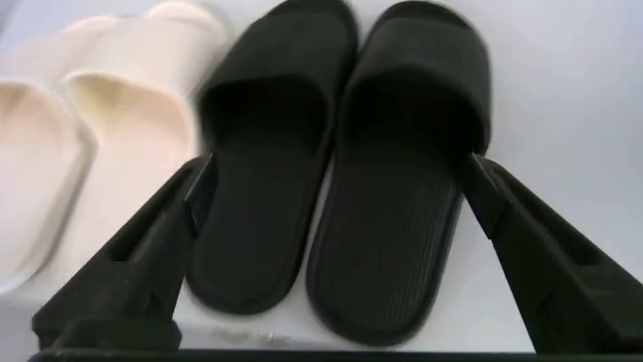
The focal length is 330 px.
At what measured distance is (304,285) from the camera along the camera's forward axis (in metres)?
0.26

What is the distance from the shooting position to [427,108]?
0.887 ft

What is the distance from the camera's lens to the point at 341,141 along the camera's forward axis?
28.2cm

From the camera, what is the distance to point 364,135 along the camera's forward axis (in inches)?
11.01

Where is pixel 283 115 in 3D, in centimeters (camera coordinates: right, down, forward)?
(-3.4, -6.1, 30.5)

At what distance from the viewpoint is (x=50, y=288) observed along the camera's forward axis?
0.931ft

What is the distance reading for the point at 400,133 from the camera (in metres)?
0.27

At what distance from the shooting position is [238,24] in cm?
39.2

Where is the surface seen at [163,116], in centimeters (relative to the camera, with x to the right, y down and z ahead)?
(-15.9, -6.5, 33.1)

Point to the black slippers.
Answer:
(391, 201)

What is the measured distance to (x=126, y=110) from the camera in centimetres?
33.9
